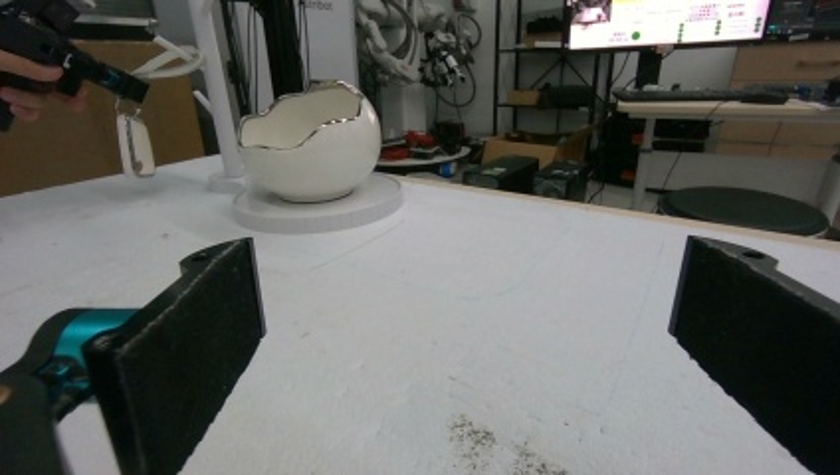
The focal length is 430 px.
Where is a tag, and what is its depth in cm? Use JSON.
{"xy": [135, 143], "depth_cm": 43.5}
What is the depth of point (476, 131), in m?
3.511
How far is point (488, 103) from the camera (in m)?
3.374
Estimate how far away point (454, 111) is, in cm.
354.8
